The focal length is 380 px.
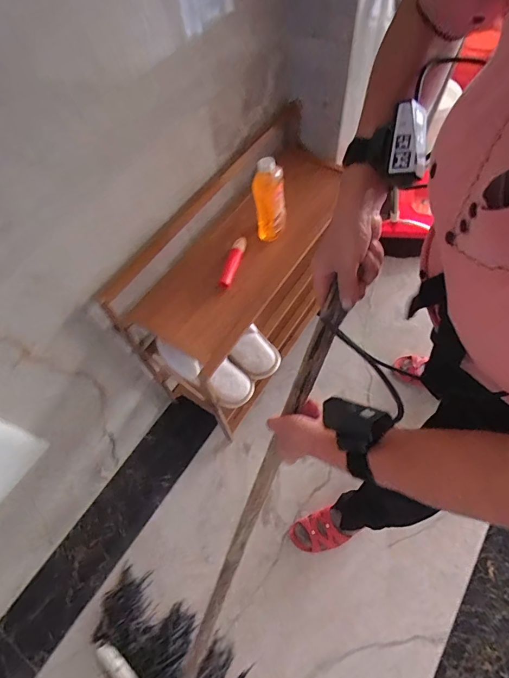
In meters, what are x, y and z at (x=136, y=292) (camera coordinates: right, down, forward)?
(-0.248, -0.098, 0.801)

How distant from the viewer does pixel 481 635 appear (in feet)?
2.928

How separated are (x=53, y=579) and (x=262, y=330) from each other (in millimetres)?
835

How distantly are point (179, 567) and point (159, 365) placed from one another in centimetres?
52.3

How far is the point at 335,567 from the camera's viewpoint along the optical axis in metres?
0.970

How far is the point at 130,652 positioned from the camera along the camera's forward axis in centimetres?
87.9

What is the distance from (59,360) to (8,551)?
0.511 m

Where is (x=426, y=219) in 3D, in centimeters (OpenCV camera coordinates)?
(59.1, -41.2, 131.2)

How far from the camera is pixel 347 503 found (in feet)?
3.179

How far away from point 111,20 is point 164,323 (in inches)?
18.70

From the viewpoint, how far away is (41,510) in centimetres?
90.2

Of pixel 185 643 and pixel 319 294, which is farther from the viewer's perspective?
pixel 185 643

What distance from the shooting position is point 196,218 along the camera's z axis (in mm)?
816

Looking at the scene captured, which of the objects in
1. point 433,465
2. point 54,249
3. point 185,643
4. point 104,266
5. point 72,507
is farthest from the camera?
point 72,507

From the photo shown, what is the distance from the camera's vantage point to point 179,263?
83.5 cm

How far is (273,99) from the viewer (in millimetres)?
909

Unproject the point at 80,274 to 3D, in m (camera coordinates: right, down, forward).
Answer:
(-0.296, -0.110, 0.648)

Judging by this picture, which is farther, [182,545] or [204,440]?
[204,440]

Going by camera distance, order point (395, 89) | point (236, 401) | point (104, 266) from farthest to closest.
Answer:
point (236, 401) > point (104, 266) > point (395, 89)

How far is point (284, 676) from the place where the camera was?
2.880 feet

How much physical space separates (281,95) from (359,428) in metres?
0.873

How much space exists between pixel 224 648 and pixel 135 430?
571 mm

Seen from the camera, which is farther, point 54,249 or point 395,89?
point 54,249
